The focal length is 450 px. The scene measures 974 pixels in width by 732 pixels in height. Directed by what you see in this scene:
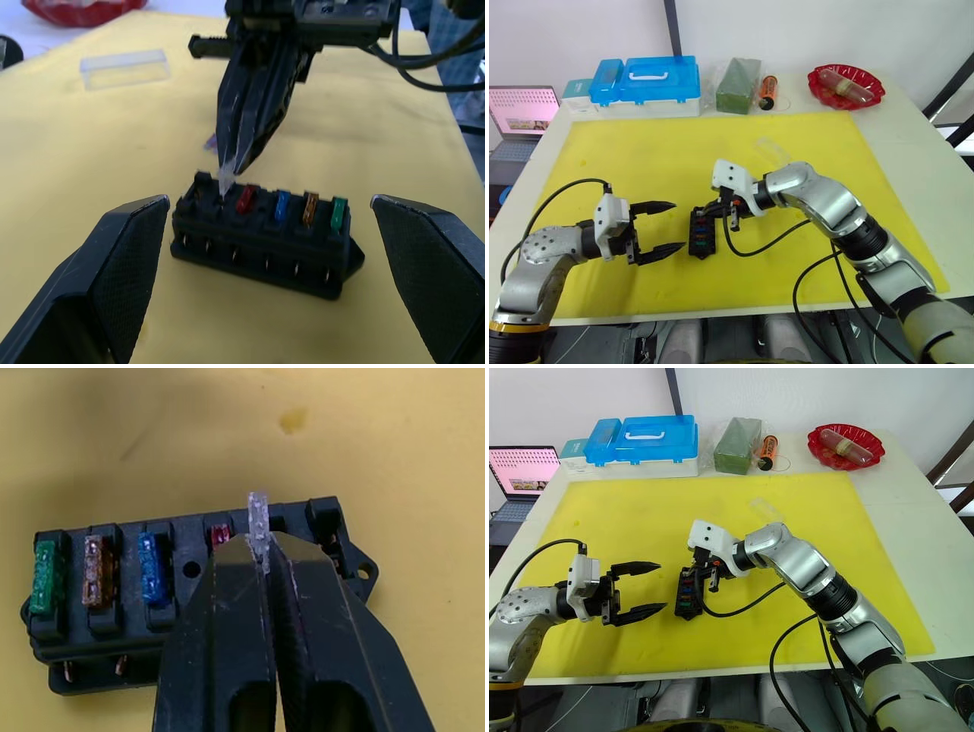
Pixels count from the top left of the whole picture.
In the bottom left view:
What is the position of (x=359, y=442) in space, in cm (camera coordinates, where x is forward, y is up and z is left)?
(16.9, 4.1, -4.4)

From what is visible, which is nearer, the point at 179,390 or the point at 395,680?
the point at 395,680

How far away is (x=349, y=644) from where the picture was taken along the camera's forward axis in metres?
0.066

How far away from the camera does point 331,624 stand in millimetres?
68

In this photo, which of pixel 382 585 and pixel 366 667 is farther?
pixel 382 585

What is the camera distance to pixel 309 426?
0.173 meters

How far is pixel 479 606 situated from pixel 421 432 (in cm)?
6.7

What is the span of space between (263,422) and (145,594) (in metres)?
0.093

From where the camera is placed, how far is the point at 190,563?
12.2 cm

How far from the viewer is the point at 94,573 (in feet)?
0.373

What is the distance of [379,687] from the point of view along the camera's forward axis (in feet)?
0.203

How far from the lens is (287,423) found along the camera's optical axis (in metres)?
0.174

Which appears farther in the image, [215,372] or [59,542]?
[215,372]

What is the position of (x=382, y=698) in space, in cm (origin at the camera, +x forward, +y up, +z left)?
(6.1, -1.9, -1.8)

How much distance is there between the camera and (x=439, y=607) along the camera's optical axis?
144mm

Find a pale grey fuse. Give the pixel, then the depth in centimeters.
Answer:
(259, 519), 10.3 centimeters

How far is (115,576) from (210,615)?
61 millimetres
